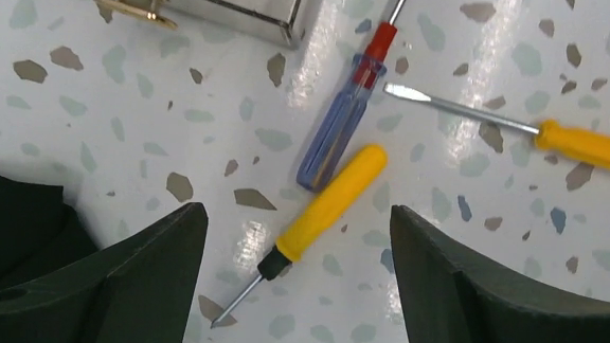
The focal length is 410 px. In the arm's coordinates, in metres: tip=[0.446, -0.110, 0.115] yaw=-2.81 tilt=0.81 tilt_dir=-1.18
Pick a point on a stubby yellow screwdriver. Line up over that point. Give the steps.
Stubby yellow screwdriver: at (329, 201)
Spot straight below the gripper: (313, 183)
Error right in the picture ≈ 0.009 m
Error up in the picture ≈ -0.010 m
Picture right, in the arm's axes = (cos(yaw), sin(yaw)) = (cos(-2.81), sin(-2.81)) = (-0.946, -0.326)
Picture up, in the arm's axes = (-sin(yaw), cos(yaw)) = (0.326, -0.946)
Move = error right × picture right + error up × picture up = 0.009 × (-0.946, -0.326) + (-0.010) × (0.326, -0.946) = (-0.012, 0.007) m
Target = tip + move = (0.446, -0.110) + (-0.012, 0.007) = (0.434, -0.103) m
Length of the move = √((-0.012)² + 0.007²) = 0.014 m
Lined up to begin with (within 0.02 m)? 0.014 < 0.02, so yes
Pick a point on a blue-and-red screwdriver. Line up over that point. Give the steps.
Blue-and-red screwdriver: at (340, 127)
Spot straight below the gripper: (313, 183)
Error right in the picture ≈ 0.015 m
Error up in the picture ≈ 0.032 m
Picture right, in the arm's axes = (cos(yaw), sin(yaw)) = (cos(-2.81), sin(-2.81)) = (-0.946, -0.326)
Picture up, in the arm's axes = (-sin(yaw), cos(yaw)) = (0.326, -0.946)
Move = error right × picture right + error up × picture up = 0.015 × (-0.946, -0.326) + 0.032 × (0.326, -0.946) = (-0.004, -0.035) m
Target = tip + move = (0.446, -0.110) + (-0.004, -0.035) = (0.442, -0.145) m
Length of the move = √((-0.004)² + (-0.035)²) = 0.035 m
Lined up to begin with (within 0.02 m)? 0.035 ≥ 0.02, so no
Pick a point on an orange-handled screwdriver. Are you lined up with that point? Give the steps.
Orange-handled screwdriver: at (594, 148)
Spot straight below the gripper: (313, 183)
Error right in the picture ≈ 0.159 m
Error up in the picture ≈ 0.020 m
Picture right, in the arm's axes = (cos(yaw), sin(yaw)) = (cos(-2.81), sin(-2.81)) = (-0.946, -0.326)
Picture up, in the arm's axes = (-sin(yaw), cos(yaw)) = (0.326, -0.946)
Move = error right × picture right + error up × picture up = 0.159 × (-0.946, -0.326) + 0.020 × (0.326, -0.946) = (-0.144, -0.071) m
Target = tip + move = (0.446, -0.110) + (-0.144, -0.071) = (0.302, -0.181) m
Length of the move = √((-0.144)² + (-0.071)²) = 0.161 m
Lined up (within 0.02 m)? 0.161 ≥ 0.02, so no
